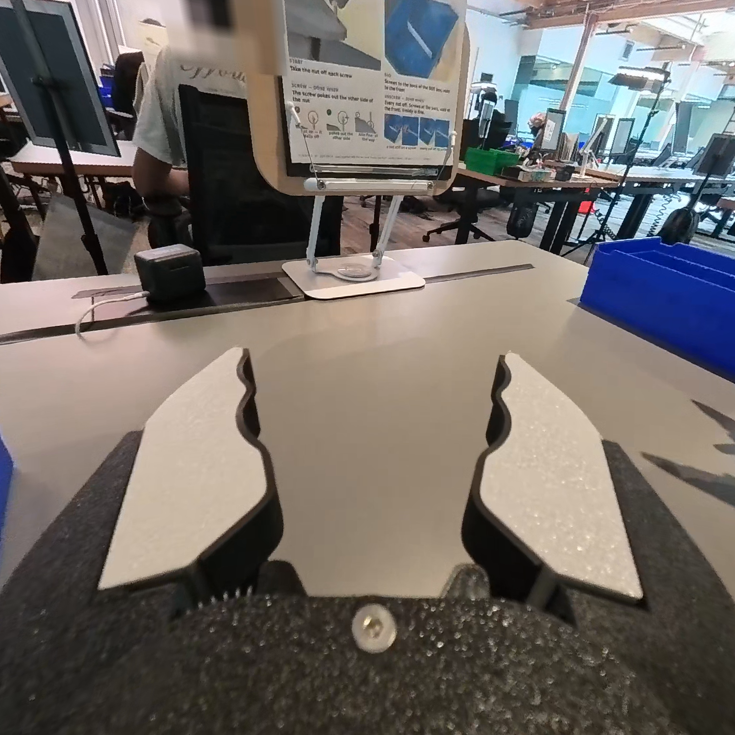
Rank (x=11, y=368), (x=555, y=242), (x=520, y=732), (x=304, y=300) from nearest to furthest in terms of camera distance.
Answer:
(x=520, y=732) < (x=11, y=368) < (x=304, y=300) < (x=555, y=242)

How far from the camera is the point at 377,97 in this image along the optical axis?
50.5cm

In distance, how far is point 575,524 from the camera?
0.217ft

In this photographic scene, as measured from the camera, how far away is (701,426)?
1.289 ft

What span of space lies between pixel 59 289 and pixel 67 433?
0.314 metres

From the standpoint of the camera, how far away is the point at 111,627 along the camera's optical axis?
52 mm

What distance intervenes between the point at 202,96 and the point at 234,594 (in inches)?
42.44

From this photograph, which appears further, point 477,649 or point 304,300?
point 304,300

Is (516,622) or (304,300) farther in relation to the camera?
(304,300)

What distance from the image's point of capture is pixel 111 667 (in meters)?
0.048

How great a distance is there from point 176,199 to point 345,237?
2.413 m

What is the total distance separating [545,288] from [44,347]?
0.765 metres

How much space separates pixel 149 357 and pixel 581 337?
0.577m

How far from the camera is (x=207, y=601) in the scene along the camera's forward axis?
0.207ft

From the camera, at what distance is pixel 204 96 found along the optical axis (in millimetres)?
856

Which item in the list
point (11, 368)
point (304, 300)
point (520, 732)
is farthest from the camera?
point (304, 300)

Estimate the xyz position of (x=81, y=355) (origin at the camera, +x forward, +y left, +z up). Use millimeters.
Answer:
(403, 305, 13)

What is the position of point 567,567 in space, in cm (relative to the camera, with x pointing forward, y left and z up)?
(5.9, -3.4, -3.3)

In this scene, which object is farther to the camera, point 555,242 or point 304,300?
point 555,242

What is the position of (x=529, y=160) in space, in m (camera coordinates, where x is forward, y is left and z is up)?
(2.985, -1.327, 1.687)

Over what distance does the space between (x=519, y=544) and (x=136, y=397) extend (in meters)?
0.384

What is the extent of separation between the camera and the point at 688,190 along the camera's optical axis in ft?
11.651

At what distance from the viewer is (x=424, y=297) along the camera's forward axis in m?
0.613
